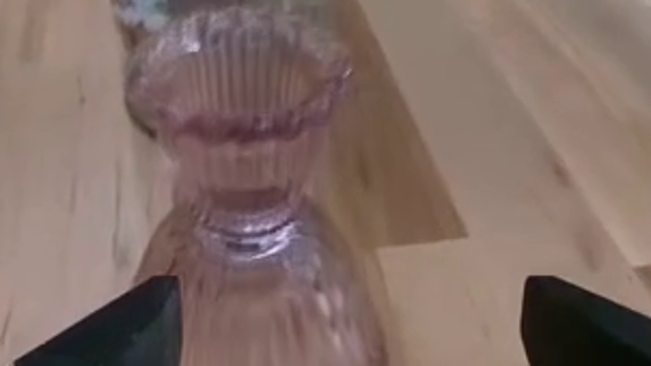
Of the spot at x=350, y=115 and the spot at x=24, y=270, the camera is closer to the spot at x=24, y=270.
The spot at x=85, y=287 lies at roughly 7.6in from the camera.
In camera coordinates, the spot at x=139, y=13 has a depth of 8.2in.
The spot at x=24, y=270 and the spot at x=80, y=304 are 0.9in apart.
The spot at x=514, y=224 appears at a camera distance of 8.6in.
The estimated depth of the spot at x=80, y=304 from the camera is 7.4in.
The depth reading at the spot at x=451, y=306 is 7.7in.
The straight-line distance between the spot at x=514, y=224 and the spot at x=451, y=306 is 1.6in.
